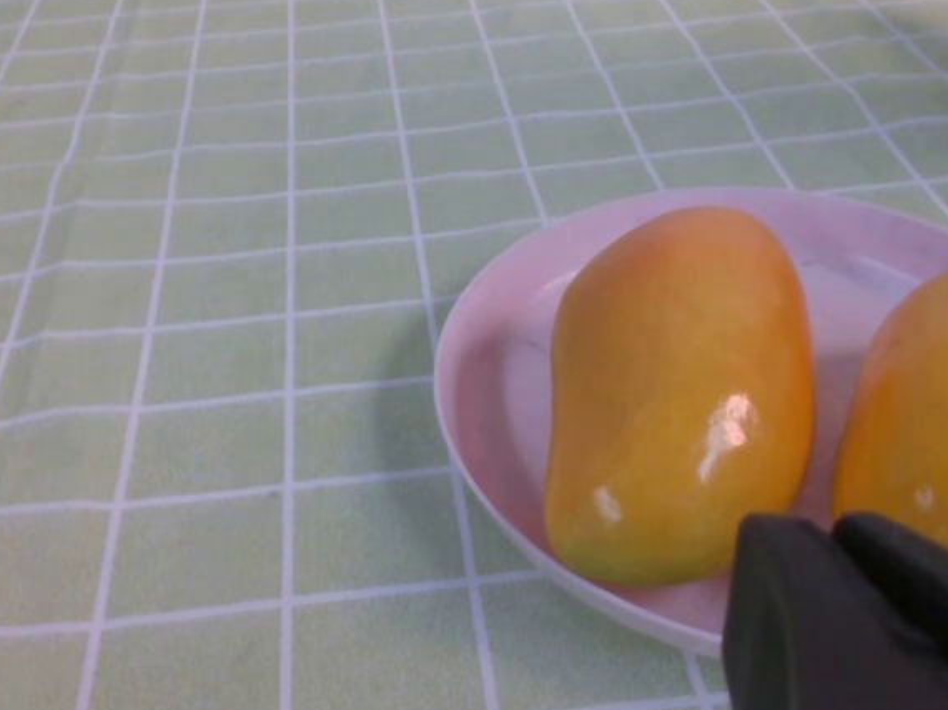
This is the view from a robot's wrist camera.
Input: Taking x to grow rightward, would the offset dx = x_object - x_centre for the pink plate at (x=860, y=255) be positive or negative?
1) negative
2) positive
Output: 2
Input: If an object at the centre and the fruit at (x=684, y=363) were listed from left to right, would the fruit at (x=684, y=363) be listed before or after the centre object?
1) after
2) before
Output: 1
Input: Ignoring the half of the frame that the part of the pink plate at (x=860, y=255) is missing from, which half remains to look at, left or right?
1) left
2) right
Output: 2
Input: Measuring sideways from the fruit at (x=684, y=363), which edge of the frame, left or right, could a ruler reach only in the longest distance?
1) right
2) left
Output: 2
